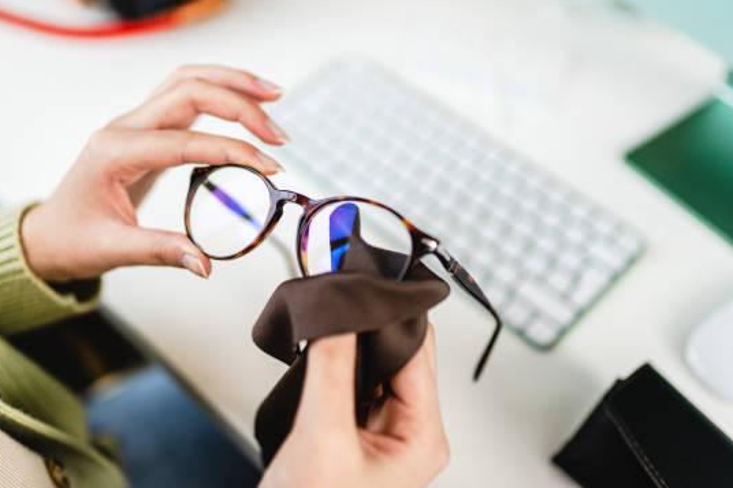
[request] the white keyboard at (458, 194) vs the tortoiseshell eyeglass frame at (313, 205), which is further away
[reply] Between the white keyboard at (458, 194) and the tortoiseshell eyeglass frame at (313, 205), the object deeper in the scene is the white keyboard.
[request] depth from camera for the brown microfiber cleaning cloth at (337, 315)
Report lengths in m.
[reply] From the lens, the brown microfiber cleaning cloth at (337, 315) is about 0.420m away.
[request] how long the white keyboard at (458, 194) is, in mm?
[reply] At full length, the white keyboard at (458, 194) measures close to 246mm.
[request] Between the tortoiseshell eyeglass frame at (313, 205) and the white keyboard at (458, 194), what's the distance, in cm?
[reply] In the real scene, the tortoiseshell eyeglass frame at (313, 205) and the white keyboard at (458, 194) are separated by 17.0cm, point to point.
